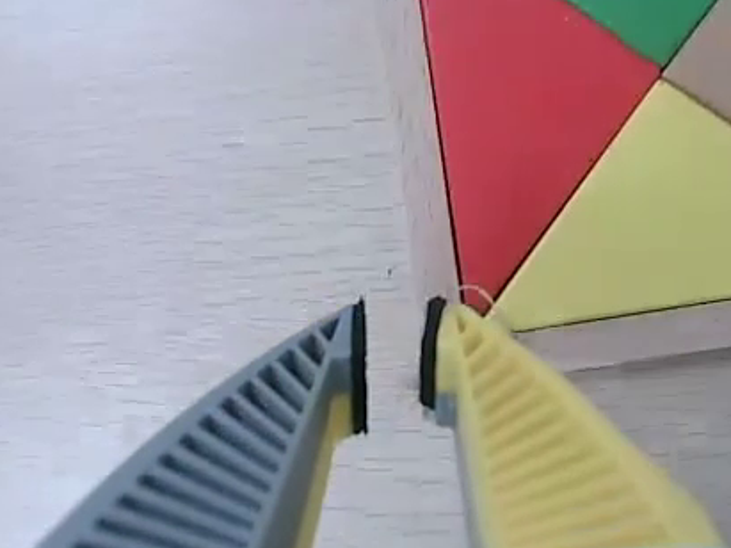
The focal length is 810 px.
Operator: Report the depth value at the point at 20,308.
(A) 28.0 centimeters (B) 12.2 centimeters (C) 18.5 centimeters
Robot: C
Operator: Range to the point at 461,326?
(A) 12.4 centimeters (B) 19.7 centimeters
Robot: A
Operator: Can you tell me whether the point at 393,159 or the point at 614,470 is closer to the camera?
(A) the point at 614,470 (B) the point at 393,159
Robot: A
